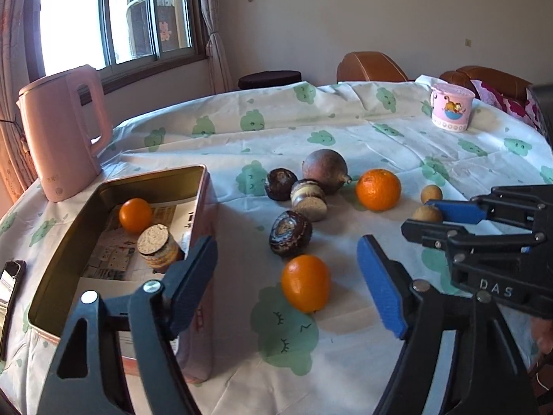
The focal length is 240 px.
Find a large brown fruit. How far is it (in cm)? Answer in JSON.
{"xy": [326, 165], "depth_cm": 23.2}
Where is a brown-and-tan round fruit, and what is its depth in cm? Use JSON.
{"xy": [158, 249], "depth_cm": 16.0}
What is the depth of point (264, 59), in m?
2.318
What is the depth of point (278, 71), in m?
2.246
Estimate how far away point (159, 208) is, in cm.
24.9
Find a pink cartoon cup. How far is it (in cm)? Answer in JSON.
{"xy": [452, 108], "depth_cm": 36.9}
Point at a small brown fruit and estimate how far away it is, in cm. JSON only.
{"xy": [425, 213], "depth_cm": 15.5}
